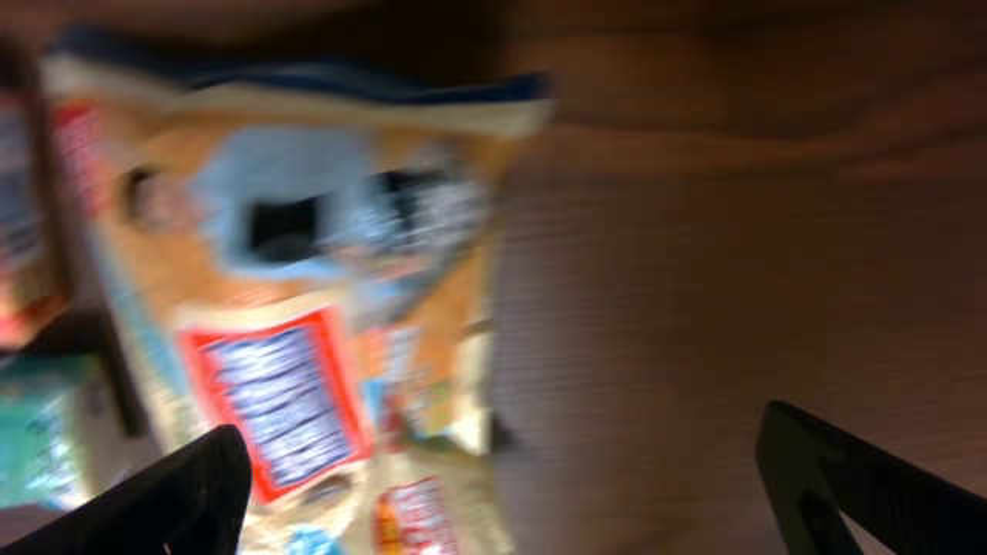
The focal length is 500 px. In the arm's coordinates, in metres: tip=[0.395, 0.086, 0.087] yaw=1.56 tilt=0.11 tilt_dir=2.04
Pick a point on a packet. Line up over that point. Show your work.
Packet: pixel (286, 182)
Spot straight below the gripper: (465, 273)
Offset right in the picture ≈ -0.050 m
Offset up in the picture ≈ 0.040 m
Picture right, in the arm's axes = (cos(yaw), sin(yaw)) = (cos(1.56), sin(1.56)) = (0.011, 1.000)
Picture up, in the arm's axes = (-sin(yaw), cos(yaw)) = (-1.000, 0.011)
Move = offset right × picture right + offset up × picture up = -0.050 × (0.011, 1.000) + 0.040 × (-1.000, 0.011) = (-0.041, -0.050) m
Goal = tip + move = (0.395, 0.086) + (-0.041, -0.050) = (0.354, 0.036) m
Length of the move = √((-0.041)² + (-0.050)²) = 0.065 m
Already lined up (within 0.02 m)? 0.065 ≥ 0.02, so no
